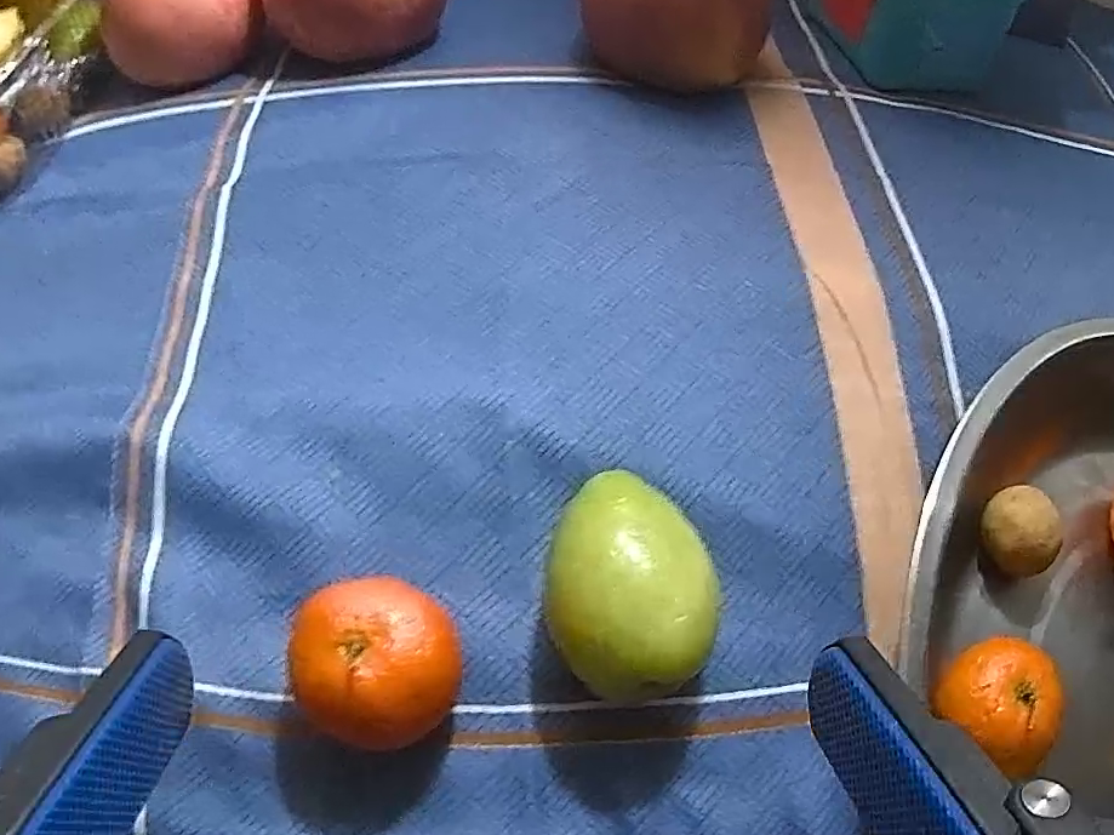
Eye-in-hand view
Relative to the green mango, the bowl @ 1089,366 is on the right in the image.
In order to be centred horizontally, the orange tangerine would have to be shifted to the right.
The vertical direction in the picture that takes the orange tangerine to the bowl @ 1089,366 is up.
